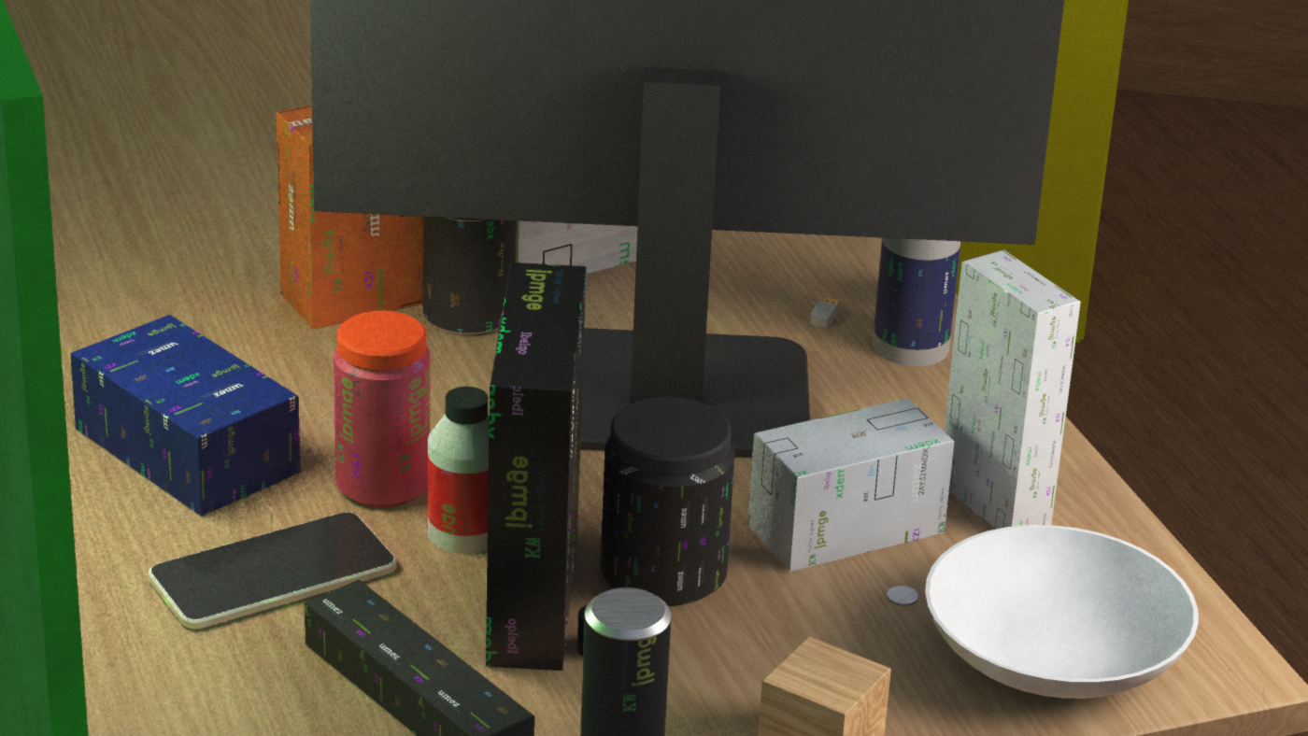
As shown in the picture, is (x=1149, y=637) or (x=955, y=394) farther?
(x=955, y=394)

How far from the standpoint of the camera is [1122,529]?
214.6 cm

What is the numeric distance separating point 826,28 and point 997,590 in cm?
42.0

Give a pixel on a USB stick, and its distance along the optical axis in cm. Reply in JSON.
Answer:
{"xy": [824, 312], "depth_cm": 238.6}

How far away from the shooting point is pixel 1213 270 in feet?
13.668

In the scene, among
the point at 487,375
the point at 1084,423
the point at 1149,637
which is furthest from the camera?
the point at 1084,423

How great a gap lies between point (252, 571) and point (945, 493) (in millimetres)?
494

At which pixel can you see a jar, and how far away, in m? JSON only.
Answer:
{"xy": [667, 499], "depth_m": 1.987}

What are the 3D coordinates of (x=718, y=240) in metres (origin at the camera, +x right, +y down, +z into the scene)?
(0.055, -0.108, 2.506)

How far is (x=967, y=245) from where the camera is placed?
12.851ft

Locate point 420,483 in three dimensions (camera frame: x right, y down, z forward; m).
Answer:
(-0.169, 0.083, 2.133)

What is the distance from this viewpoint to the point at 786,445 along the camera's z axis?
2077mm

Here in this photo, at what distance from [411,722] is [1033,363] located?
504mm

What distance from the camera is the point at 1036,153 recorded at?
216.5 cm

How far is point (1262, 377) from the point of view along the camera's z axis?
12.833ft

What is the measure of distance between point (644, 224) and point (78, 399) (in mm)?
438

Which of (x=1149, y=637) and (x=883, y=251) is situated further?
(x=883, y=251)

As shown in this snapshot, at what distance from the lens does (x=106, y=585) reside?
203.4 centimetres

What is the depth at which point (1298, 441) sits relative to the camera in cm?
377.6
